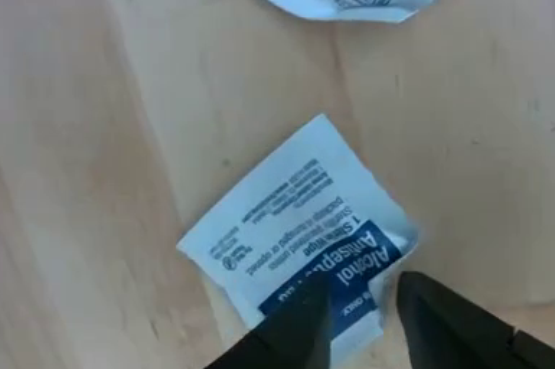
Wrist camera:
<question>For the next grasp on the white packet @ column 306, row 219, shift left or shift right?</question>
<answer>left</answer>
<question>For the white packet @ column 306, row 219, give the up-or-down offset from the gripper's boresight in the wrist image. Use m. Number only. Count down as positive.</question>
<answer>-0.022</answer>
